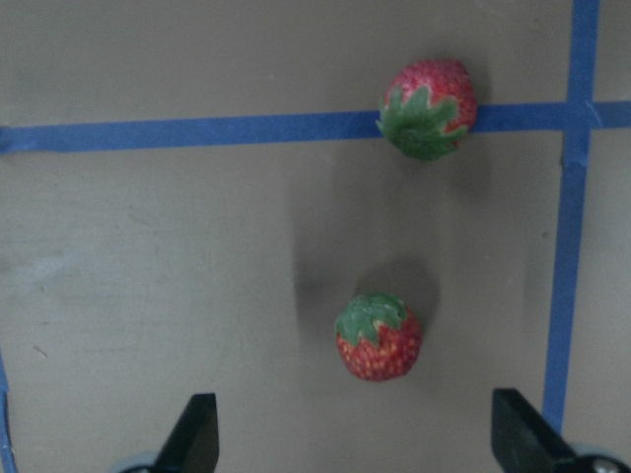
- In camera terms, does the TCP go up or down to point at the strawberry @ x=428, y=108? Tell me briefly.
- Pointing the TCP at the strawberry @ x=428, y=108 means moving it in the image up.
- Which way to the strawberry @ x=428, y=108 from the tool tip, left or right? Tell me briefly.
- For alignment with the strawberry @ x=428, y=108, the direction of travel is right.
